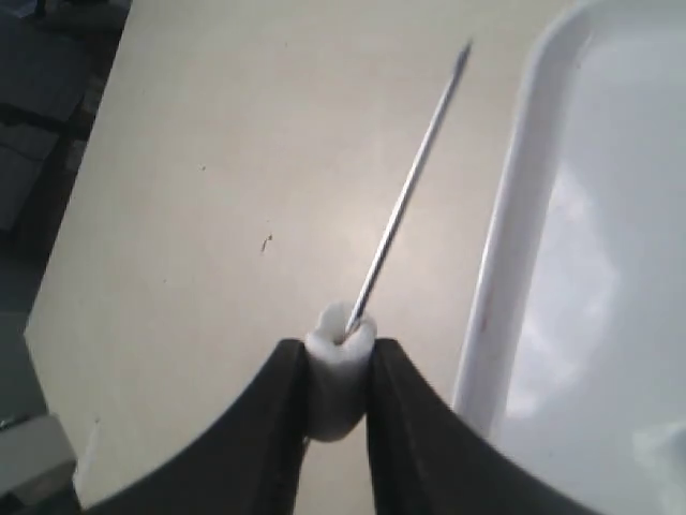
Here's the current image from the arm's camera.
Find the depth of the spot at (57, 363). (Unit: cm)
Approximately 68.3 centimeters
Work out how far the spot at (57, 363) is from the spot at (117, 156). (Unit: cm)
Approximately 27.6 centimeters
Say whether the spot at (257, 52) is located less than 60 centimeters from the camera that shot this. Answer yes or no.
Yes
